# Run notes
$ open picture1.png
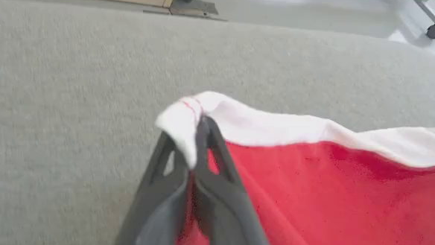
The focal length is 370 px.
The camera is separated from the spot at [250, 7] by 1114 mm.
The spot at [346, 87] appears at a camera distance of 386 mm.
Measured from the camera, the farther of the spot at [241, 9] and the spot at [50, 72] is the spot at [241, 9].
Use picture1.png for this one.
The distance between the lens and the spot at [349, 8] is 1401 mm.
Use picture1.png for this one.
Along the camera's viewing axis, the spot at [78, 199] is 191 mm out.
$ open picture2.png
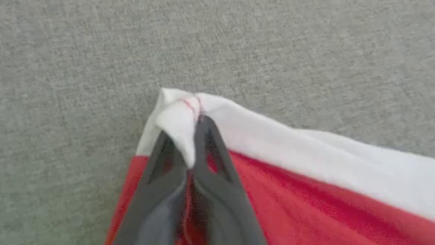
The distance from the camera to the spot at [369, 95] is 124 mm.
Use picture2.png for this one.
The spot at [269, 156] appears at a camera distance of 103 mm.
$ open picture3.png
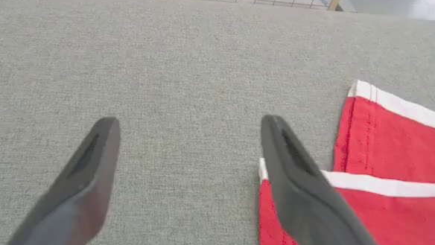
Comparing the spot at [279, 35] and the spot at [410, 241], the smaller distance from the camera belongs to the spot at [410, 241].
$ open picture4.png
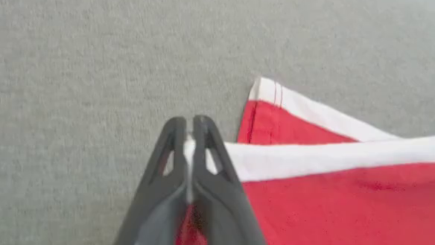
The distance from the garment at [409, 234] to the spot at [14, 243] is 208 mm.
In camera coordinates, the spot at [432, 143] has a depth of 255 mm.
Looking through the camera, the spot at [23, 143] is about 170 mm away.
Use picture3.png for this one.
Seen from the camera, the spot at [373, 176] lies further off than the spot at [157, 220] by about 41 mm.
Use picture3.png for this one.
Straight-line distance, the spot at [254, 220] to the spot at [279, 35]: 195 mm.
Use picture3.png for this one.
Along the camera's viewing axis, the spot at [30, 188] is 201 mm out.
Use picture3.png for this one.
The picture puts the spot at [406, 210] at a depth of 232 mm.
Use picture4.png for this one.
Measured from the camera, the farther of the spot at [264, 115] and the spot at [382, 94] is the spot at [382, 94].
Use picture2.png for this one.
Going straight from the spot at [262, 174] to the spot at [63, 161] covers 53 mm.
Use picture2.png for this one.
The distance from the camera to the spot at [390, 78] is 129 mm.
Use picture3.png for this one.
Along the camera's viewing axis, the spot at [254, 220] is 216 mm out.
